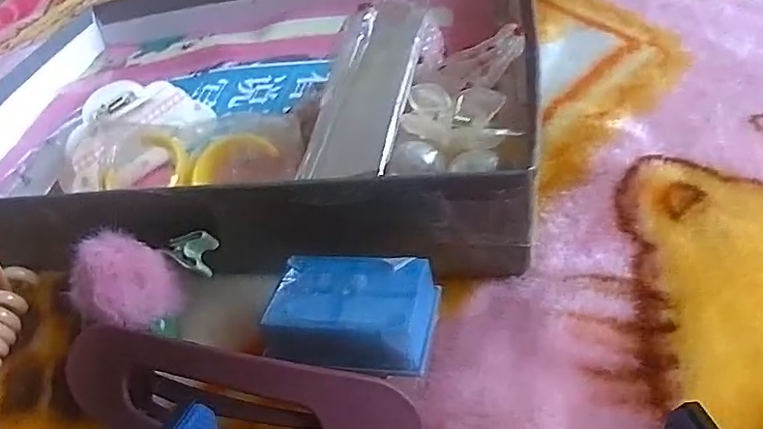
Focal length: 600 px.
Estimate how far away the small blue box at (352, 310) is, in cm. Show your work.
Physical size ≈ 4.4 cm
Opposite edges: (269, 301), (435, 319)
Size in the image = sqrt((435 - 269)^2 + (319 - 301)^2) = 167 px
Distance from the camera = focal length * physical size / size in the image = 600 * 4.4 / 167 = 15.8 cm
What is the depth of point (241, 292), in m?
0.19
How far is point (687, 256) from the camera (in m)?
0.17
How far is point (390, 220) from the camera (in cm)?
17.1
